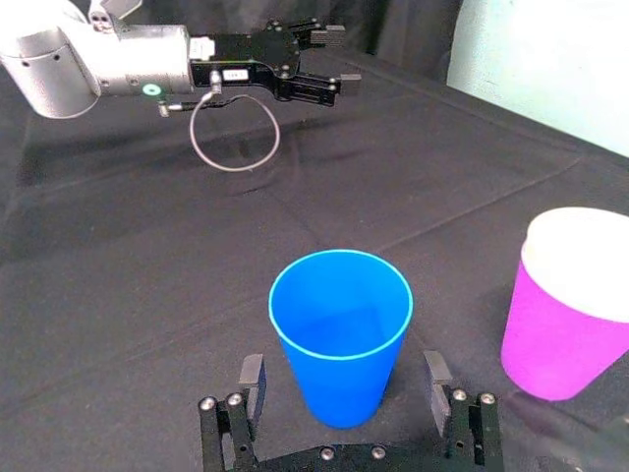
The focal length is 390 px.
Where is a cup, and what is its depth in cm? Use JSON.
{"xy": [339, 304], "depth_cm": 21.5}
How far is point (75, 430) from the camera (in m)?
0.216
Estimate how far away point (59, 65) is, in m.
0.310
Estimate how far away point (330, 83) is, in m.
0.336
